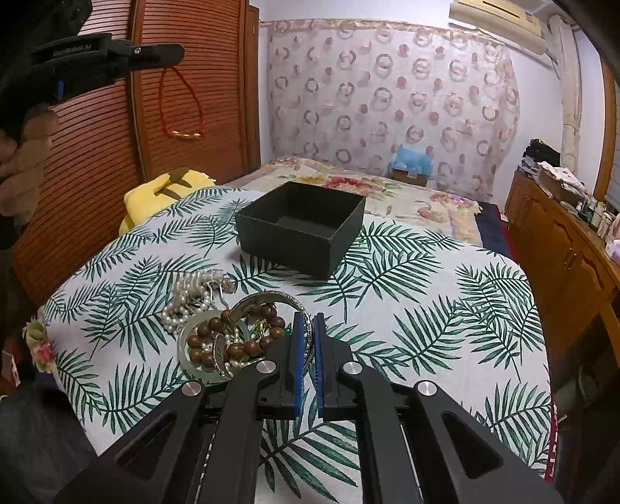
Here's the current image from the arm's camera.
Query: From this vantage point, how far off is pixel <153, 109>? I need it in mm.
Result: The camera is 671 mm from pixel <153, 109>.
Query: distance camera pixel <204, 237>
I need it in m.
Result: I'd say 0.342 m.
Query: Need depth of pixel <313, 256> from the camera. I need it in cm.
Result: Its depth is about 25.4 cm.
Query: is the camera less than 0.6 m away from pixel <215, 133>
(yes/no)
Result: No.
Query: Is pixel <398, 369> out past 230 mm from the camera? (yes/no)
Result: No.
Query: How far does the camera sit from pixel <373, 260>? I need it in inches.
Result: Depth: 11.7 in.
